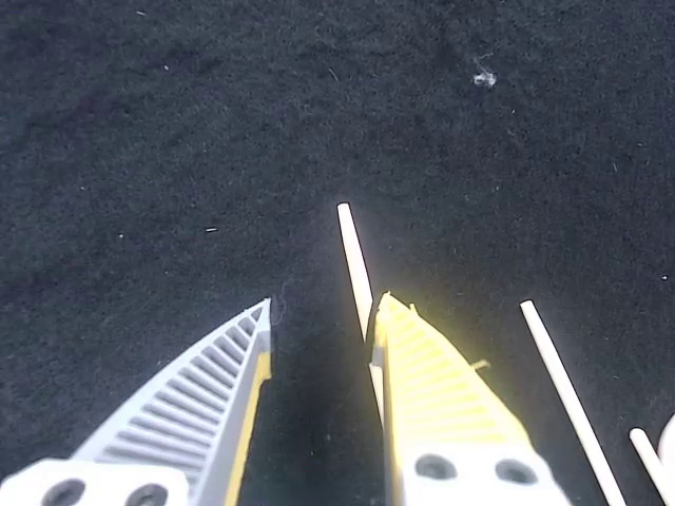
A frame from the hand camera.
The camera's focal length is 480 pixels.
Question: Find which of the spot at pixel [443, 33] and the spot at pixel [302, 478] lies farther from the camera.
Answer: the spot at pixel [443, 33]

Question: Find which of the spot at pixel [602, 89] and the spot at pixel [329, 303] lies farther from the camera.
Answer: the spot at pixel [602, 89]

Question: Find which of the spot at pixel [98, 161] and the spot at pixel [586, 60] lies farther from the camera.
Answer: the spot at pixel [586, 60]

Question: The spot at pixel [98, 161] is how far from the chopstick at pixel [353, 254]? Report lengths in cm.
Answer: 8.3 centimetres

